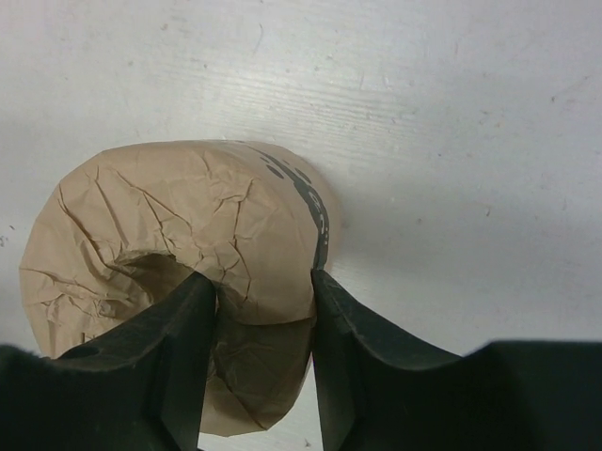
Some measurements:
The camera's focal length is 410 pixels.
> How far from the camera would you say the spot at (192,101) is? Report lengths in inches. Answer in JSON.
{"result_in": 10.3}
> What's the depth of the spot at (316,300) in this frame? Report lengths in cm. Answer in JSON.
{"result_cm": 12.4}
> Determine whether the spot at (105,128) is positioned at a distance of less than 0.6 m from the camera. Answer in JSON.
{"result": true}
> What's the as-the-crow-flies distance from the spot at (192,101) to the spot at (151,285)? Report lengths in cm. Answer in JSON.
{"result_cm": 16.2}
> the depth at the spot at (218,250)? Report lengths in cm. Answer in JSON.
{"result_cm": 11.8}
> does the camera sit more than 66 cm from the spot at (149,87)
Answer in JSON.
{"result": false}
